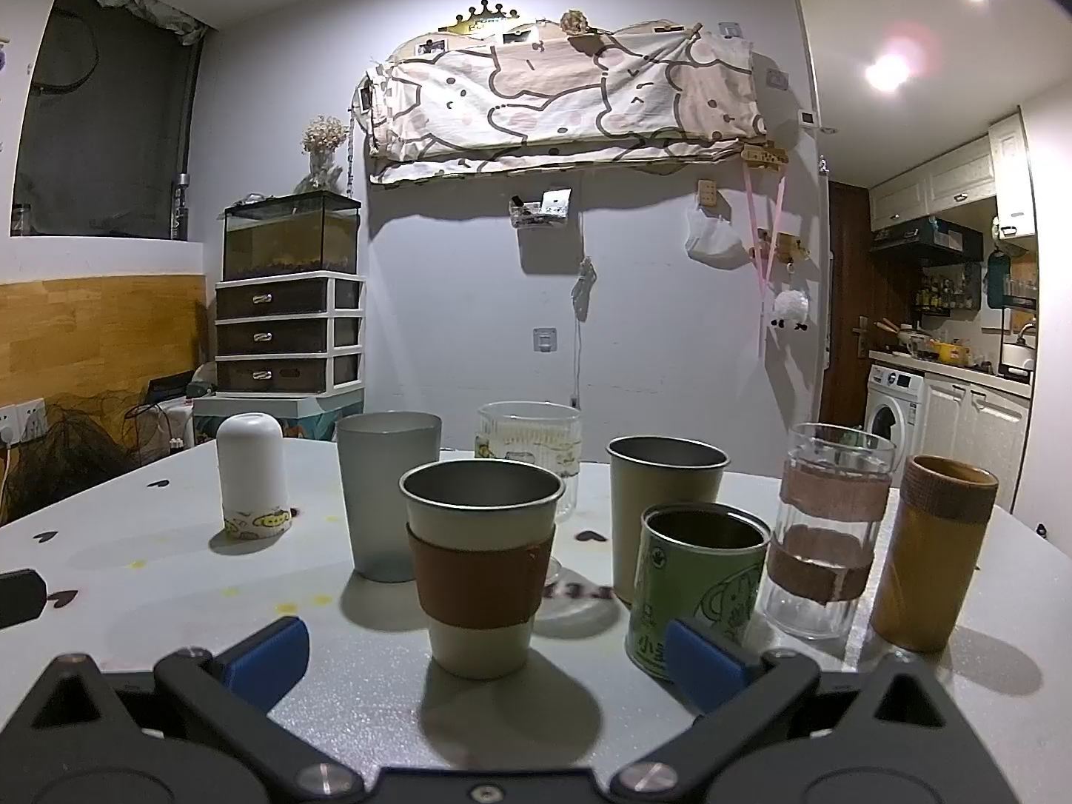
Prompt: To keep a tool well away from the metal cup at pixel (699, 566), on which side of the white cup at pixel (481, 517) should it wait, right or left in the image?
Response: left

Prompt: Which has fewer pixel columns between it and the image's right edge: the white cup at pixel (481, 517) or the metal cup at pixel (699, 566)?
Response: the metal cup

